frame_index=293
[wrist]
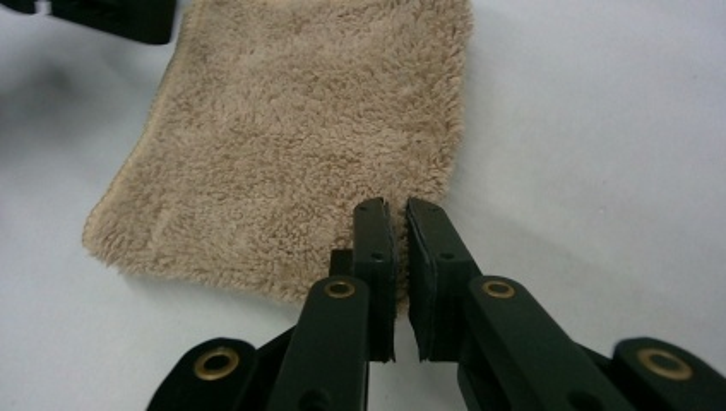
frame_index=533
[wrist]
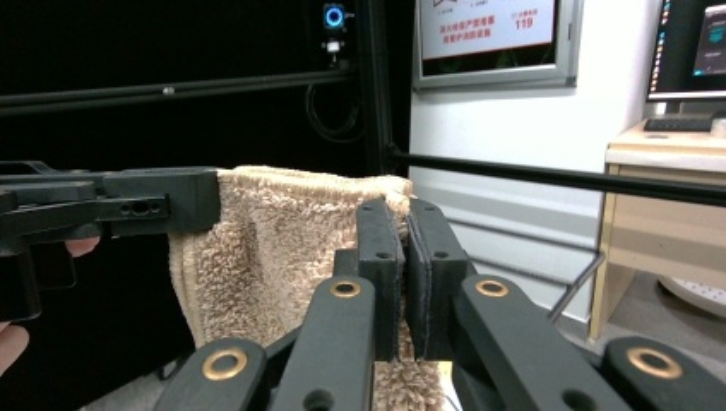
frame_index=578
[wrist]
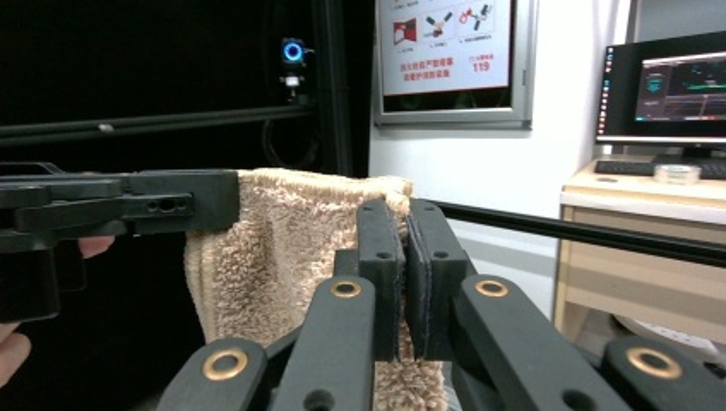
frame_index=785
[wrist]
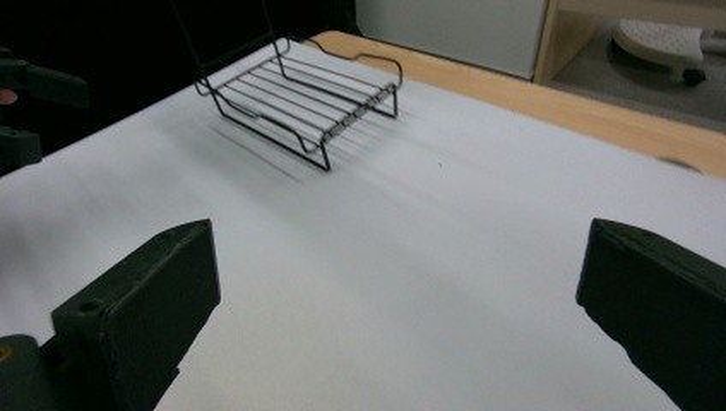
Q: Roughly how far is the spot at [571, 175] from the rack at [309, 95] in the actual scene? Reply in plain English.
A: That's roughly 12.3 in.
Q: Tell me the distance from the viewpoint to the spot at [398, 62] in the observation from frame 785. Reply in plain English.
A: It's about 19.8 in away.
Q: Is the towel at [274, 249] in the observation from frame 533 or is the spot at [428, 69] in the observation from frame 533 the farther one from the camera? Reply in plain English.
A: My answer is the spot at [428, 69] in the observation from frame 533.
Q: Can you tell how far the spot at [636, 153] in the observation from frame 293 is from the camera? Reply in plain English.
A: 4.7 in from the camera.
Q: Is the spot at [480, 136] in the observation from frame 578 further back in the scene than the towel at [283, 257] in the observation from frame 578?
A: Yes
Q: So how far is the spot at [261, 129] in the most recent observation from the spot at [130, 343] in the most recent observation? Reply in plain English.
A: It comes to 15.6 in.
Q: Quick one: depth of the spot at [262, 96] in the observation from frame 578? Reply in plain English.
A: Approximately 50.7 in.
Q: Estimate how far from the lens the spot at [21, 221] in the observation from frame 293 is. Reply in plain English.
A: It's about 6.6 in away.
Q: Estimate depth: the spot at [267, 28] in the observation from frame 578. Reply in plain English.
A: I'd estimate 49.5 in.
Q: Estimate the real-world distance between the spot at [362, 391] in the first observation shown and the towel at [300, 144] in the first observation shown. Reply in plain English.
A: Approximately 3.8 in.
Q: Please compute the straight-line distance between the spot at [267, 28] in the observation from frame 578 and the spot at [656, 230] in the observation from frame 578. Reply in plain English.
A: Looks like 52.9 in.
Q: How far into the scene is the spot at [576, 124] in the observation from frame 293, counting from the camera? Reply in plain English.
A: Approximately 5.1 in.
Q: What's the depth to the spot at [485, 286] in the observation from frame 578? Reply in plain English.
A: Somewhere near 2.8 in.
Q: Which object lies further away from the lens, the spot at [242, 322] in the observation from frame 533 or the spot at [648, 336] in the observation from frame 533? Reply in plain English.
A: It would be the spot at [648, 336] in the observation from frame 533.
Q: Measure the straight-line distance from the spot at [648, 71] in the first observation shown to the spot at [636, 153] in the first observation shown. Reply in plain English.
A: approx 1.4 in
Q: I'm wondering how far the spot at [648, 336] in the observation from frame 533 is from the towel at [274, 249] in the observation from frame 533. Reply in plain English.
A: roughly 66.3 in
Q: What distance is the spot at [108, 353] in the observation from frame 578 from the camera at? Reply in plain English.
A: 46.3 in from the camera.
